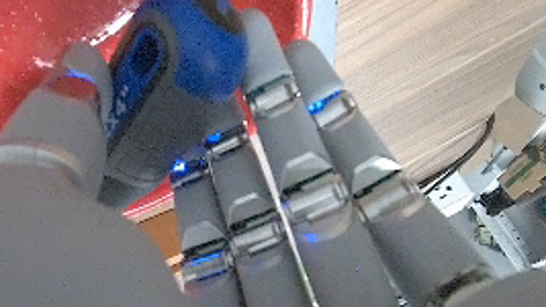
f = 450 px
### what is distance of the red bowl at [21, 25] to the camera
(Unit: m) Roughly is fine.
0.18 m, roughly.

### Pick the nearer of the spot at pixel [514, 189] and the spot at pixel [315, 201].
That would be the spot at pixel [315, 201].

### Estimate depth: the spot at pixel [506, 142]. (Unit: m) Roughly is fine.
About 1.81 m.

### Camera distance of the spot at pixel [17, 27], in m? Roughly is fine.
I'd estimate 0.18 m.

